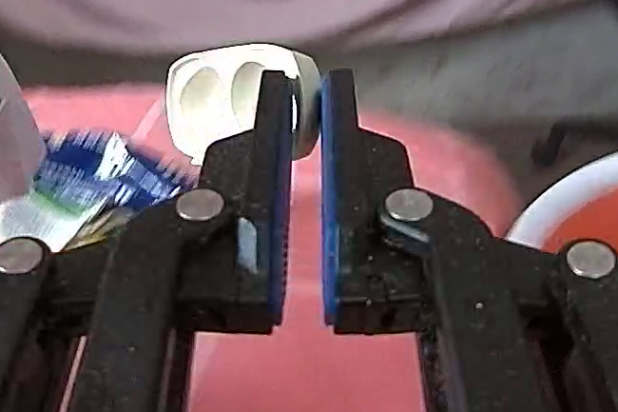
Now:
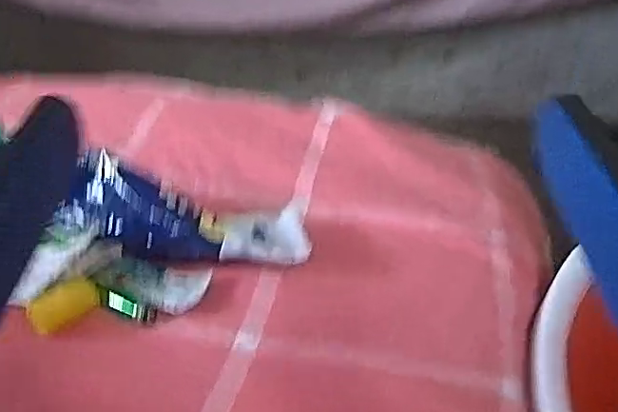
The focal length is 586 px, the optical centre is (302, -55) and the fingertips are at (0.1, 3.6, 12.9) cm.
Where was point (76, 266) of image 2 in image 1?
[89, 230]
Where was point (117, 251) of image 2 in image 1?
[128, 217]
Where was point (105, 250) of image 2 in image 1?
[117, 216]
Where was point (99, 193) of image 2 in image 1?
[108, 171]
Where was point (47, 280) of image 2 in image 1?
[63, 242]
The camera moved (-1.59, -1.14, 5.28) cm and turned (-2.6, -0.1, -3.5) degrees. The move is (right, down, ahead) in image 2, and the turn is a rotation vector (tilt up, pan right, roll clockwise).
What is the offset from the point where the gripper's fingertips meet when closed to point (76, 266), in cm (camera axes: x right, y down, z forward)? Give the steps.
In image 1: (89, 230)
Lens distortion: too large to triangulate
Depth by eye ~ 20.1 cm
Right of the camera ~ -9.3 cm
Down from the camera ~ 13.2 cm
From the fingertips = (right, down, depth) - fingertips = (-9.3, 13.2, 20.1) - (0.1, 3.6, 12.9) = (-9.4, 9.6, 7.2) cm
Between the fingers? no
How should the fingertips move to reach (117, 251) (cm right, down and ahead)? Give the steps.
In image 1: (128, 217)
Lens distortion: too large to triangulate
Depth by eye ~ 22.1 cm
Right of the camera ~ -8.1 cm
Down from the camera ~ 13.3 cm
From the fingertips = (right, down, depth) - fingertips = (-8.1, 13.3, 22.1) - (0.1, 3.6, 12.9) = (-8.2, 9.7, 9.2) cm
Between the fingers? no
